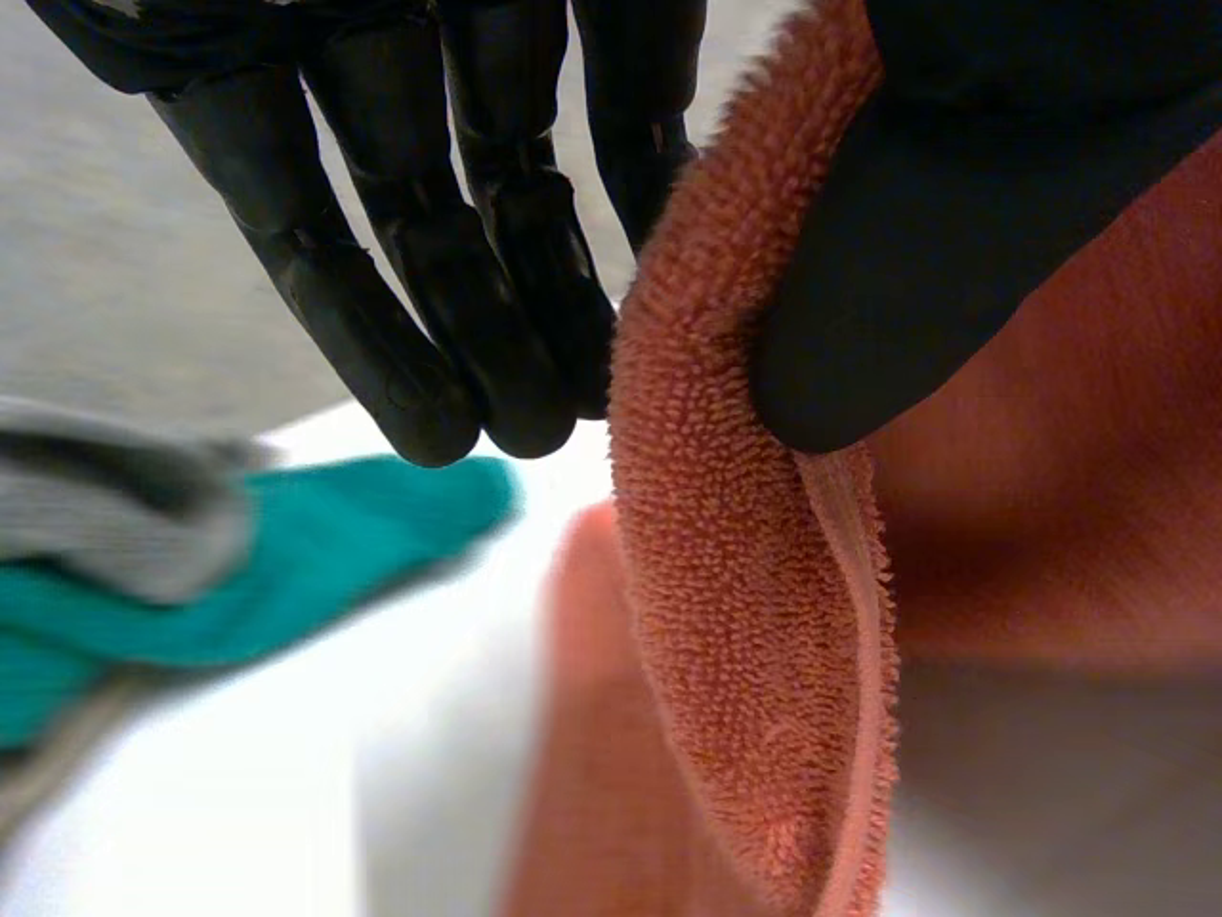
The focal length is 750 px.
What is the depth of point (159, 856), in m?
0.218
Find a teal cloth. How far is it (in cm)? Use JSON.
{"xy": [289, 554], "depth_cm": 30.7}
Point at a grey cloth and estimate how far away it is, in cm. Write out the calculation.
Position in the image: (105, 505)
Edges: (106, 586), (136, 428)
Span in pixels = √((136 − 106)² + (586 − 428)²) = 161 px
Actual span ≈ 5.5 cm
Depth = focal length × actual span ÷ span in pixels = 750 × 5.5 ÷ 161 = 25.6 cm
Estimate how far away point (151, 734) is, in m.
0.265
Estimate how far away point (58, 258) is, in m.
0.496
